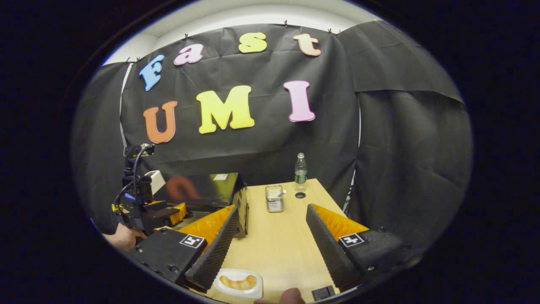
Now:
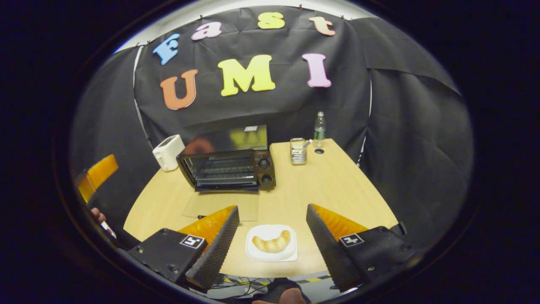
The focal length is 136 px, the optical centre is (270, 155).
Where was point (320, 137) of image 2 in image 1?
[301, 181]
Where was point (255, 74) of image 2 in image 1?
[233, 109]
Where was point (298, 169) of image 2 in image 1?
[274, 217]
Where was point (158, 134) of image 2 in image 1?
[143, 167]
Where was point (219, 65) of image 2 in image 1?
[198, 97]
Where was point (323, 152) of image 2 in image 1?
[304, 195]
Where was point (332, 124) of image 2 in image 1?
[316, 162]
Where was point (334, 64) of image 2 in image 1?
[319, 92]
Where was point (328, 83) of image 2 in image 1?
[311, 116]
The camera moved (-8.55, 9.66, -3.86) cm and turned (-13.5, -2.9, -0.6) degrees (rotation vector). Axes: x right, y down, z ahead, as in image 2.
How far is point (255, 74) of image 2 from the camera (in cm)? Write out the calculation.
In image 1: (233, 109)
Lens distortion: too large to triangulate
Estimated depth ≈ 69.4 cm
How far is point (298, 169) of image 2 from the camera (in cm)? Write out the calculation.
In image 1: (274, 217)
Lens distortion: too large to triangulate
Estimated depth ≈ 58.4 cm
